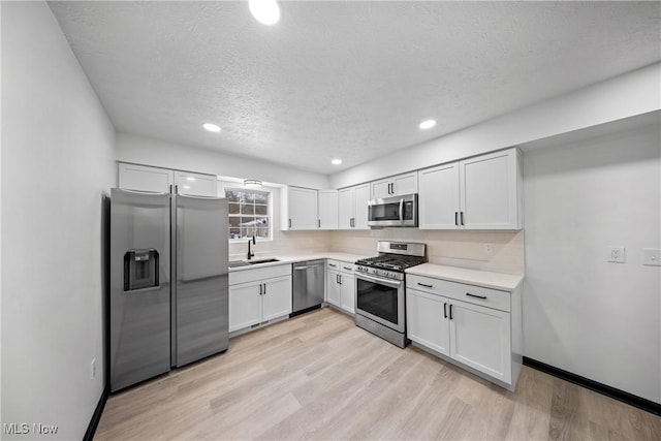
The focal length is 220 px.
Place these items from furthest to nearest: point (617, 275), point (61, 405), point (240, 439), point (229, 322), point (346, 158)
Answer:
point (346, 158)
point (229, 322)
point (617, 275)
point (240, 439)
point (61, 405)

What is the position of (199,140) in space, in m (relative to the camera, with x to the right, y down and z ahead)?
(-1.60, -0.97, 2.65)

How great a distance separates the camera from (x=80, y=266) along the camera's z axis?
1.43 meters

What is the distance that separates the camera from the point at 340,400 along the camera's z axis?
1813 millimetres

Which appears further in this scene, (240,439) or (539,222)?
(539,222)

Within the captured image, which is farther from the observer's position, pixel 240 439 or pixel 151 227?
pixel 151 227

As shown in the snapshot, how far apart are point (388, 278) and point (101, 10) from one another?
121 inches

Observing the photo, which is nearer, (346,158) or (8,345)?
(8,345)

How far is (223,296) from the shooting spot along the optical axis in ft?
8.32

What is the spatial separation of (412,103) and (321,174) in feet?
8.46

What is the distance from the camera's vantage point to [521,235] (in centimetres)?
231

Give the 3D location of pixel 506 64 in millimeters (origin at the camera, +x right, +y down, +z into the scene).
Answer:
(1205, -1067, 1479)

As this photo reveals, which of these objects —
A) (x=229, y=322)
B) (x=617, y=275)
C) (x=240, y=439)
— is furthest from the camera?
(x=229, y=322)

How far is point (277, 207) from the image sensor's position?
409 centimetres

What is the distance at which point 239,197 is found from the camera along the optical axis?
371 cm

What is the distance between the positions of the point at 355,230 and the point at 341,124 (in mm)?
2350

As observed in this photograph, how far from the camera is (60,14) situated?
1102 millimetres

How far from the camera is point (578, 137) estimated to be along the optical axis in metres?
1.94

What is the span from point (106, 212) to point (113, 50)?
1.41m

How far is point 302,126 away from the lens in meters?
2.35

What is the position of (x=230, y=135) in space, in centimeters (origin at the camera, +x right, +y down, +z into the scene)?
(-117, -99, 253)

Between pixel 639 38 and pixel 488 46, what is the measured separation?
0.88 m

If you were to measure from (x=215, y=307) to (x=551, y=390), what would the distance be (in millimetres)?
3337
